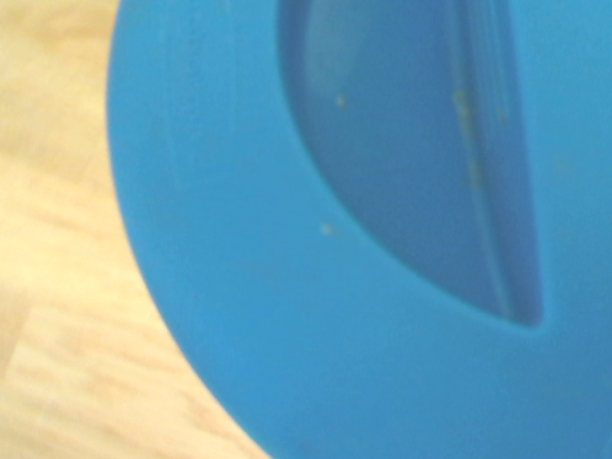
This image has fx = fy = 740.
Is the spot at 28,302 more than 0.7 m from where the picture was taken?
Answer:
No
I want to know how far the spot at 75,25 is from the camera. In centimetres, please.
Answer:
Around 35.6 cm
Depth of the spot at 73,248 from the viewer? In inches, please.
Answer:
Around 14.6 in
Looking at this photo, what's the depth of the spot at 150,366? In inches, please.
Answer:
Around 15.0 in
